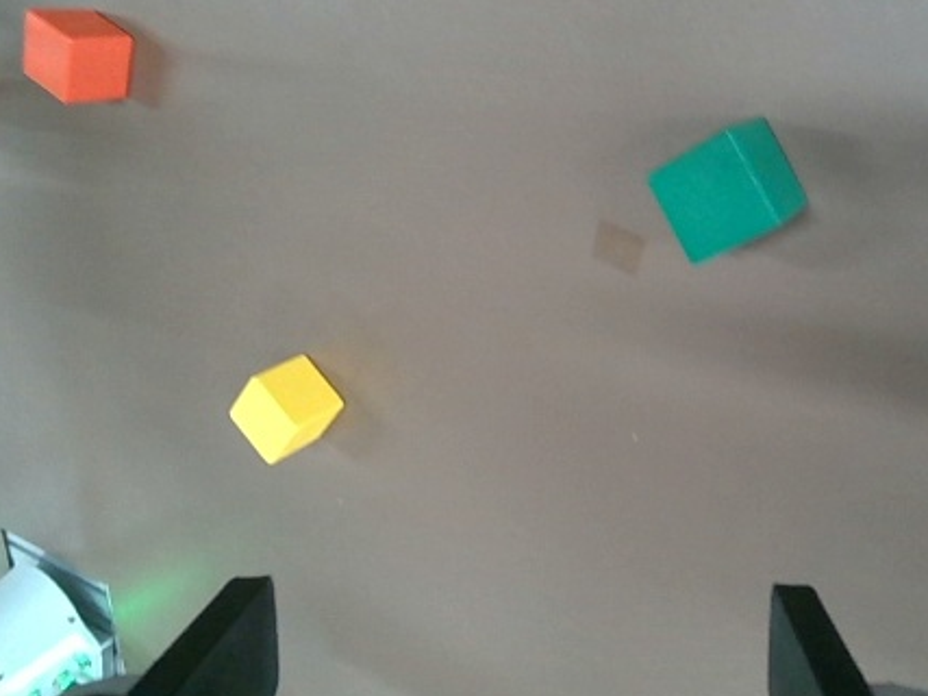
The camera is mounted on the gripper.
The planar move that aligns the end effector with the block at x=733, y=188 is 0.079 m right and 0.082 m up.
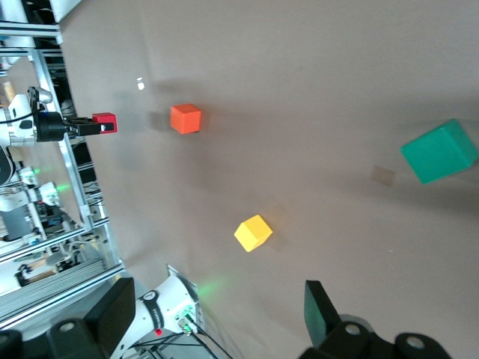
The planar move that aligns the end effector with the block at x=444, y=151 is 0.222 m right and 0.074 m up.
